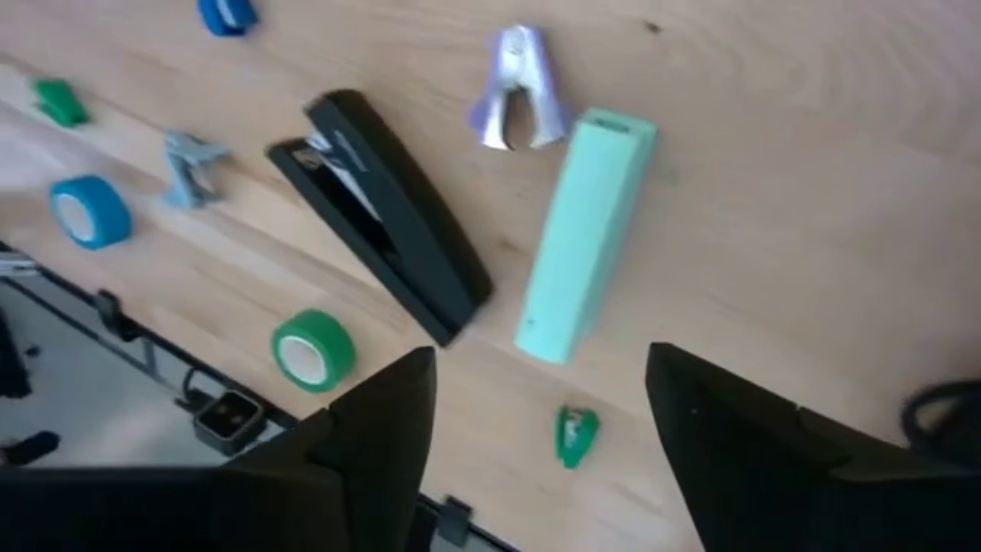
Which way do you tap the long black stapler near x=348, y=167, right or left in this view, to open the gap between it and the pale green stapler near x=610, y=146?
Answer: Left.
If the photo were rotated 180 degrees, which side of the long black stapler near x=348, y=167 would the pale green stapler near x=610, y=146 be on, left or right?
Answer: Left.
